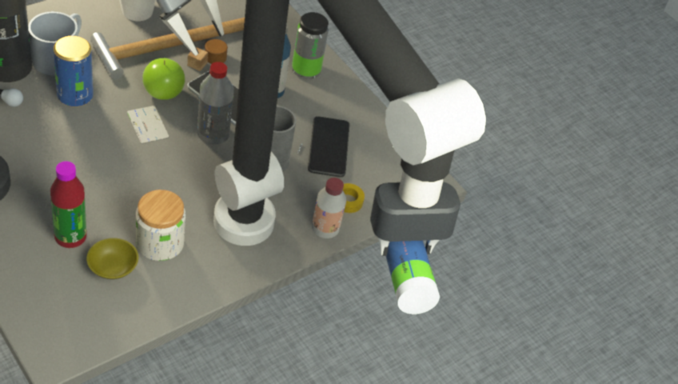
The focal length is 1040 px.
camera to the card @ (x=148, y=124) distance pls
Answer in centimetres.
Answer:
193
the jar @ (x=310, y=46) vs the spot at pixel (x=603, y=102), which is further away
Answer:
spot at pixel (x=603, y=102)
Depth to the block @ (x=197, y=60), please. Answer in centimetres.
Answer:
203
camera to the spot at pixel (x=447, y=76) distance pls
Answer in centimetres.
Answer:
329
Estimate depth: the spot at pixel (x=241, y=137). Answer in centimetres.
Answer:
162
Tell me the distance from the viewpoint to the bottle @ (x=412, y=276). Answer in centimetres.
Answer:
131
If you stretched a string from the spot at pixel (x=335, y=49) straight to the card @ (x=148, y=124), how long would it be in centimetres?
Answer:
144
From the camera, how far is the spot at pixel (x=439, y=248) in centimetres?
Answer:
282
